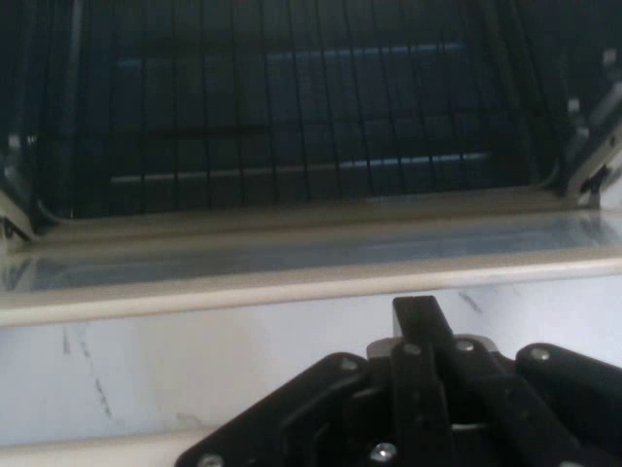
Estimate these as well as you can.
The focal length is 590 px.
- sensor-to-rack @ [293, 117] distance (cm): 47.6
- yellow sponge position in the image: not in this picture
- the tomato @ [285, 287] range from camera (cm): not found
